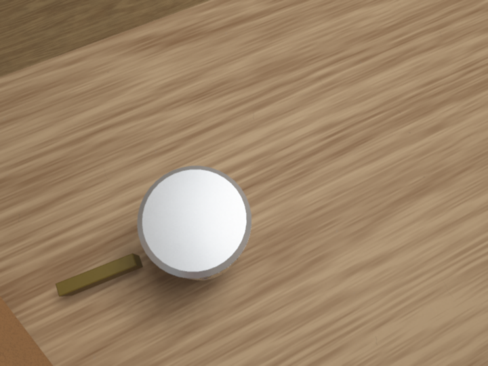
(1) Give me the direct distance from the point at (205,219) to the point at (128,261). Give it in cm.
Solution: 11
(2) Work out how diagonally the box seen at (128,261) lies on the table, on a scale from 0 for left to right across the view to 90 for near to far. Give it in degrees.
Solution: 22
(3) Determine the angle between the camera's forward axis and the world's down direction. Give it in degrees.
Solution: 16
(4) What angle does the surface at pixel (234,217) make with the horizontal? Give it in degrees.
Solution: 0
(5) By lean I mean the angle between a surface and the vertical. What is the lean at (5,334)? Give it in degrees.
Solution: 0
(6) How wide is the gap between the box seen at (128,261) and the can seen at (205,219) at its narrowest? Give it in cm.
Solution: 2
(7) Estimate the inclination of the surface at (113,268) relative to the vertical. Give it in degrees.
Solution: 90
